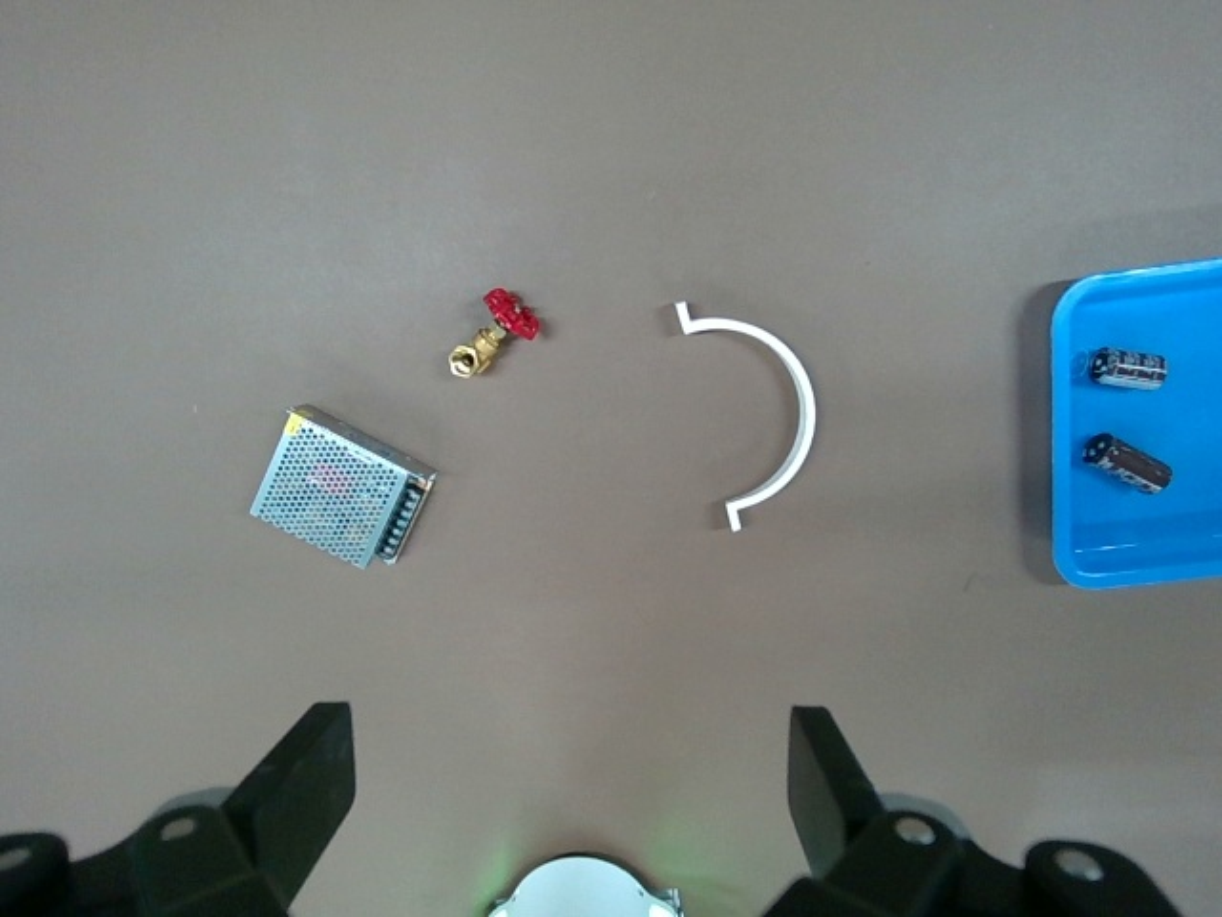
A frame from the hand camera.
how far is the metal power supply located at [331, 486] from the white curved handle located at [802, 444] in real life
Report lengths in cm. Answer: 39.7 centimetres
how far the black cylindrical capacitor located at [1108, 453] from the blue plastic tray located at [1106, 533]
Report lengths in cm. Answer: 8.5 centimetres
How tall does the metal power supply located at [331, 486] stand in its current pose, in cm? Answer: 3.6 centimetres
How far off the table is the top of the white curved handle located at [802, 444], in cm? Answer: 2.5 centimetres
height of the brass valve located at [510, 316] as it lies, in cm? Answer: 4.4 centimetres
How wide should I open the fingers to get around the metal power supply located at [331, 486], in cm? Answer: 12.9 centimetres
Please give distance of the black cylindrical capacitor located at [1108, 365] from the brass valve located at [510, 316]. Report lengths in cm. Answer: 48.4 centimetres
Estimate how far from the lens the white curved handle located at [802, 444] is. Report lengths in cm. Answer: 61.6 centimetres
